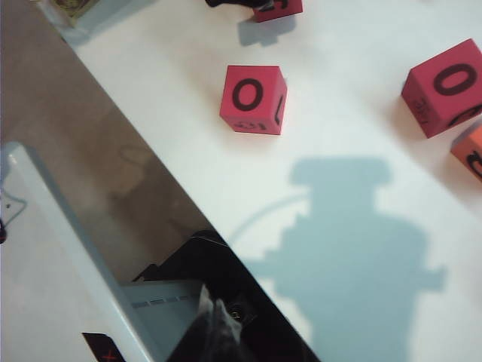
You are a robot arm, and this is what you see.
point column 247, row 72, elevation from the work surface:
2.0 inches
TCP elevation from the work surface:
9.6 inches
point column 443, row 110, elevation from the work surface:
1.9 inches
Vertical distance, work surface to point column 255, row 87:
2.0 inches
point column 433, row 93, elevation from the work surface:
1.9 inches
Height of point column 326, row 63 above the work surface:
0.0 inches
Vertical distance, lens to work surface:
13.3 inches
